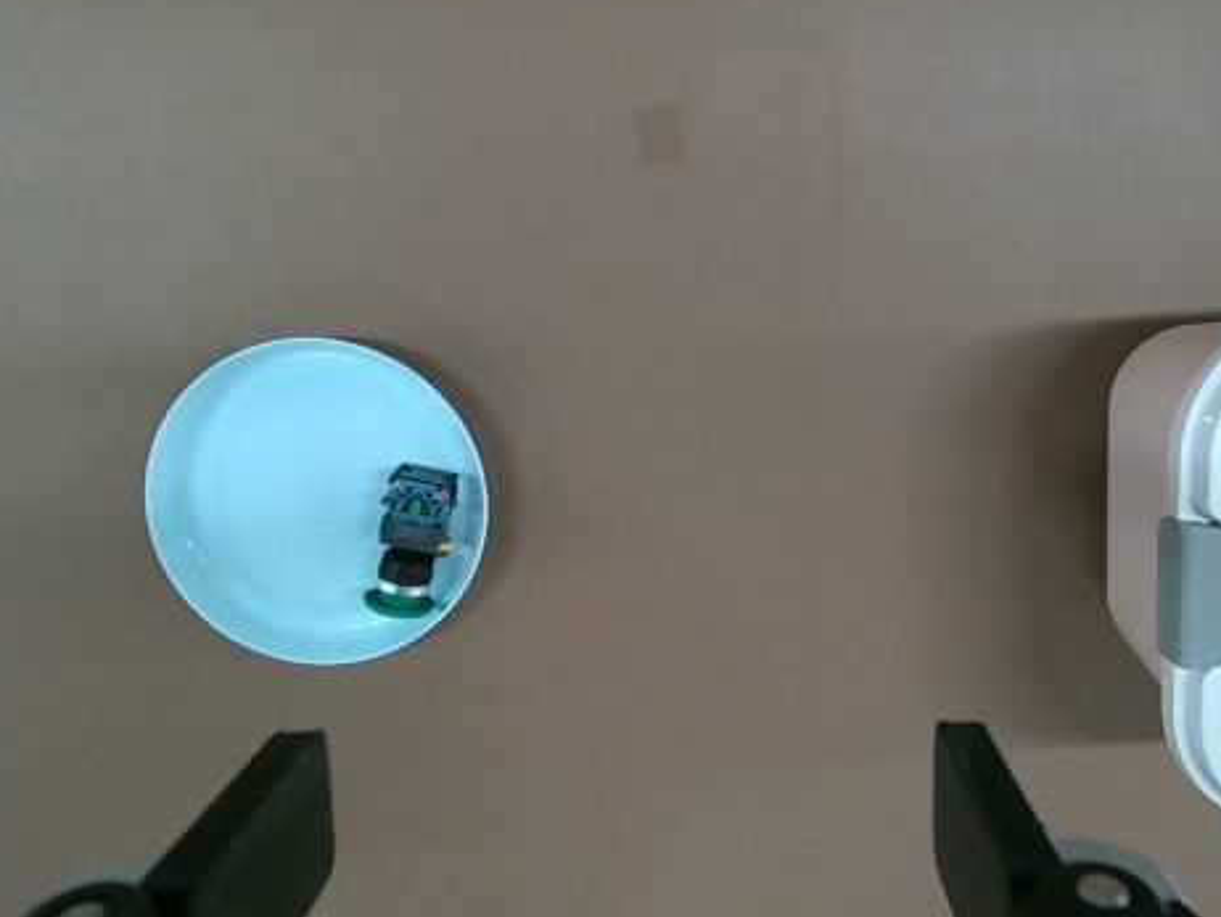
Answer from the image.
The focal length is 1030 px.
Q1. is the blue plate at pixel (247, 508) less than 80 mm across
A1. No.

Q2. To place the blue plate at pixel (247, 508) at the horizontal centre of the image, should we move it left or right?
A2. right

